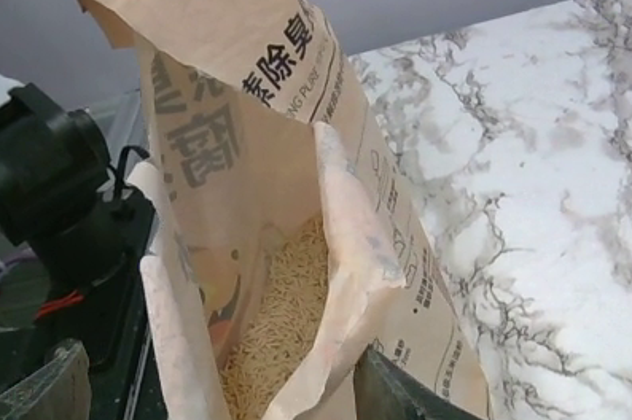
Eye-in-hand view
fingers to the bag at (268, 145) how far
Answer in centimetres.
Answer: 11.5
